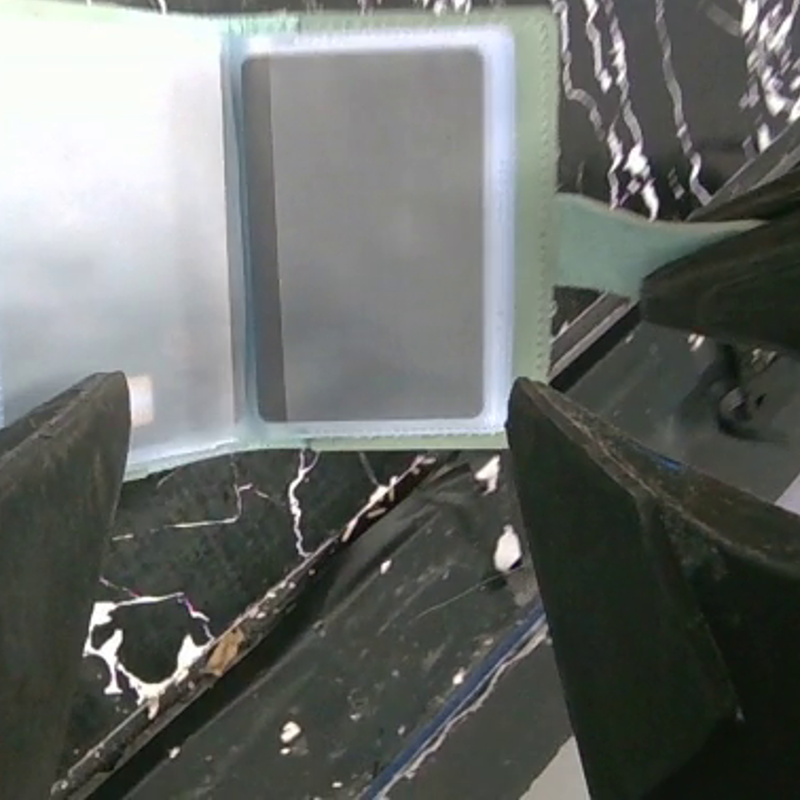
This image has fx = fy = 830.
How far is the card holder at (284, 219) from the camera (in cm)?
18.6
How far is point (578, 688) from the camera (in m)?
0.108
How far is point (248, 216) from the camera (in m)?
0.191
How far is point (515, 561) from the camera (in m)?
0.279
